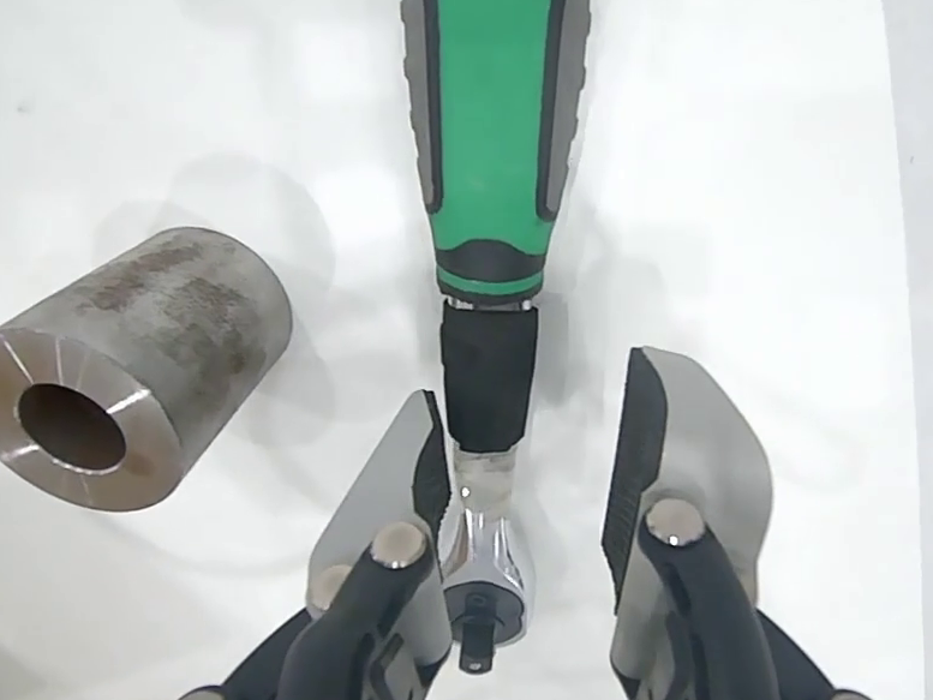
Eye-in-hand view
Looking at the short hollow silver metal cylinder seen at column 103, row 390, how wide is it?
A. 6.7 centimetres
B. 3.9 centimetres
B.
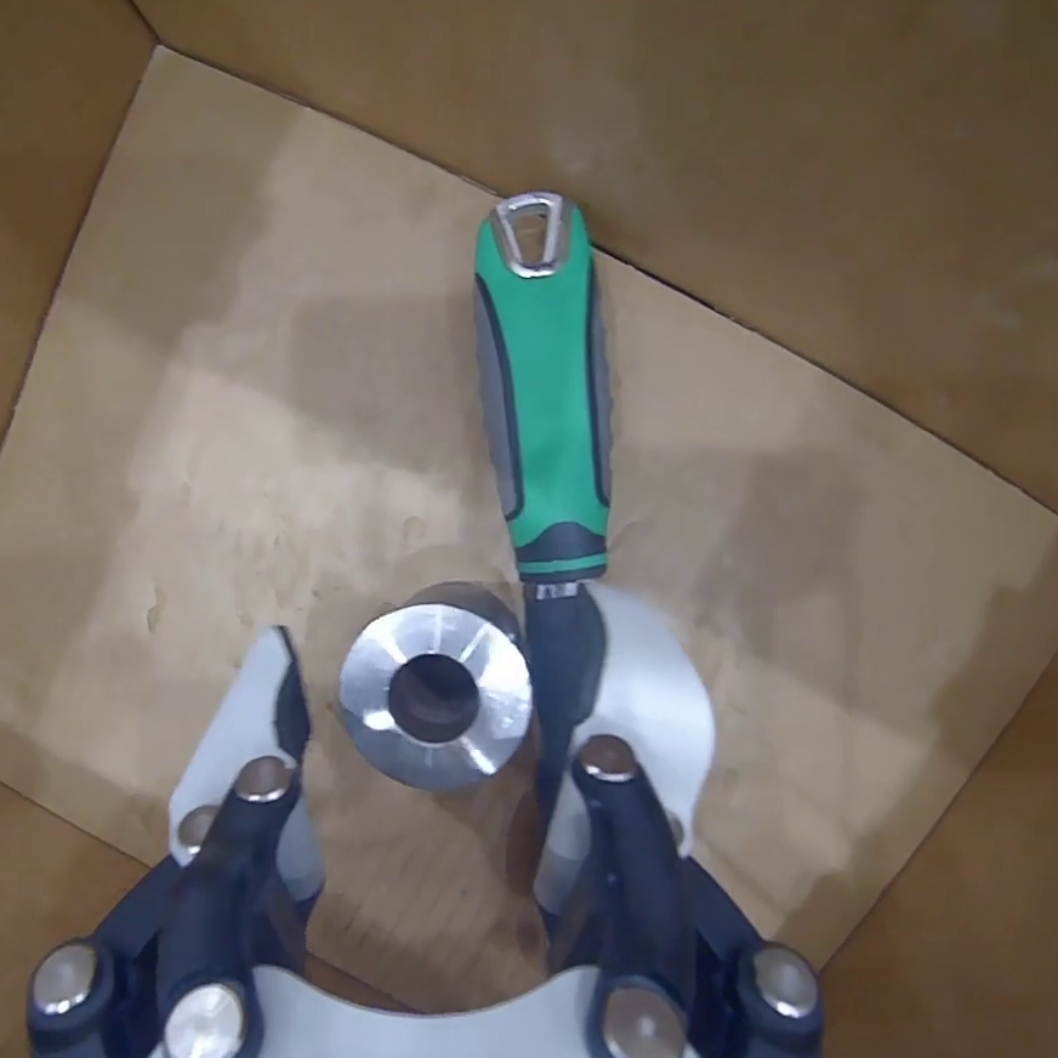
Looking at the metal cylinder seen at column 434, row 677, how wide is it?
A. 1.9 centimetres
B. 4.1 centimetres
B.
